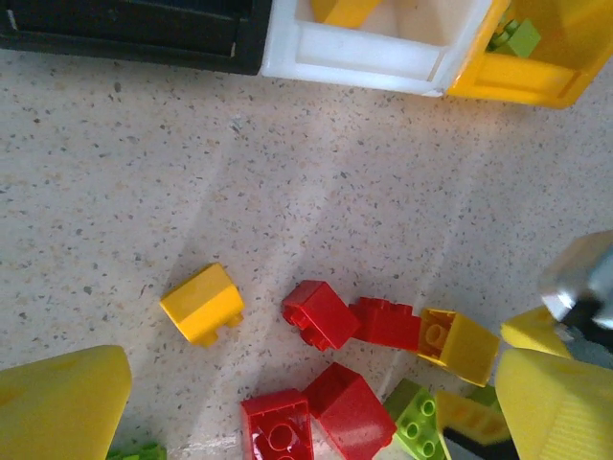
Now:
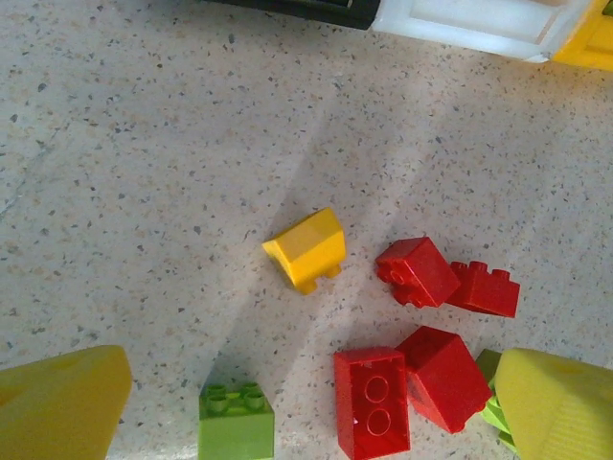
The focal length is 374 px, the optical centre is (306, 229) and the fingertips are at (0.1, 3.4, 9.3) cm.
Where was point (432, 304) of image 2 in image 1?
[332, 347]
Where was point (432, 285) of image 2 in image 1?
[330, 328]
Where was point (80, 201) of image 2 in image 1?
out of view
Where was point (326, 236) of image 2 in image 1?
[215, 292]
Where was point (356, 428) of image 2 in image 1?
out of view
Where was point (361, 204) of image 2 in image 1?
[265, 247]
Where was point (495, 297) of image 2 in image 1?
[397, 332]
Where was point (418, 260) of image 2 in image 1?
[314, 305]
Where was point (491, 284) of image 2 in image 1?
[392, 320]
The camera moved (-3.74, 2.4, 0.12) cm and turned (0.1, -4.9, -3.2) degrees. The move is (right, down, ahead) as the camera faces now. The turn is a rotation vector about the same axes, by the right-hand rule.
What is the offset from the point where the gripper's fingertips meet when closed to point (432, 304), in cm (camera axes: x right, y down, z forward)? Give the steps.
Match in image 1: (332, 347)
Lens distortion: small
Without the rotation = (332, 347) rotated by (-0.1, 4.9, 3.2) degrees = (358, 351)
Parallax in x = 358 - 432 = -74 px
Pixels from centre = 358 - 306 = 52 px
Depth = (focal length * move right - pixels from centre * move ahead) / parallax = (374 * (-3.74) - 52 * 0.12) / (-74) = (-1398.76 - 6.24) / (-74) = -1405 / (-74) = 19.0 cm
Right of the camera = (x - centre x) * depth / focal length = (432 - 306) * 19.0 / 374 = 6.4 cm
Down from the camera = (y - centre y) * depth / focal length = (304 - 229) * 19.0 / 374 = 3.8 cm
Offset = (right, down, depth) - fingertips = (6.4, 3.8, 19.0) - (0.1, 3.4, 9.3) = (6.3, 0.4, 9.7) cm
Between the fingers? no
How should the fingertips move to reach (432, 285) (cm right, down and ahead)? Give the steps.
Match in image 1: (330, 328)
Lens distortion: small
Without the rotation = (330, 328) rotated by (-0.1, 4.9, 3.2) degrees = (357, 332)
Parallax in x = 357 - 432 = -75 px
Pixels from centre = 357 - 306 = 51 px
Depth = (focal length * move right - pixels from centre * move ahead) / parallax = (374 * (-3.74) - 51 * 0.12) / (-75) = (-1398.76 - 6.12) / (-75) = -1404.88 / (-75) = 18.7 cm
Right of the camera = (x - centre x) * depth / focal length = (432 - 306) * 18.7 / 374 = 6.3 cm
Down from the camera = (y - centre y) * depth / focal length = (285 - 229) * 18.7 / 374 = 2.8 cm
Offset = (right, down, depth) - fingertips = (6.3, 2.8, 18.7) - (0.1, 3.4, 9.3) = (6.2, -0.6, 9.4) cm
Between the fingers? no
